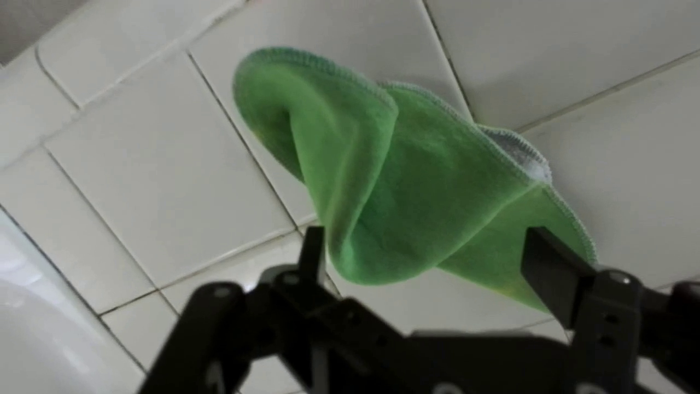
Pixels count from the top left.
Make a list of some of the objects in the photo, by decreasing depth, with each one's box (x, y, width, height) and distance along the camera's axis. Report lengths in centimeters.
1. white sink: [0, 211, 143, 183]; 30.2 cm
2. green cloth: [234, 48, 362, 261]; 17.6 cm

